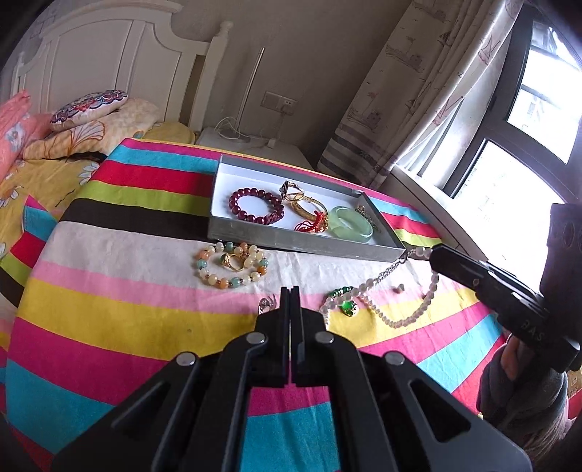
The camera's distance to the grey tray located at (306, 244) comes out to 26 cm.
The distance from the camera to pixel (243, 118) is 99 cm.
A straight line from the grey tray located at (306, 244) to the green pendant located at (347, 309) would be 9 cm long.
